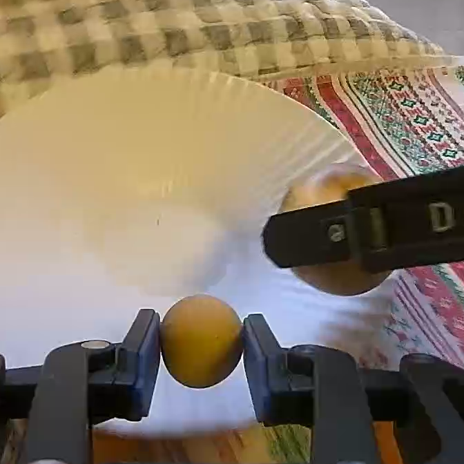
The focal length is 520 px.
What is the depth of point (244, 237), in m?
0.267
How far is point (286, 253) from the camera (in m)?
0.139
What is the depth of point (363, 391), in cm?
8.2
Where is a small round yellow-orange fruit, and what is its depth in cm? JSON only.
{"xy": [202, 341], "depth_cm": 13.9}
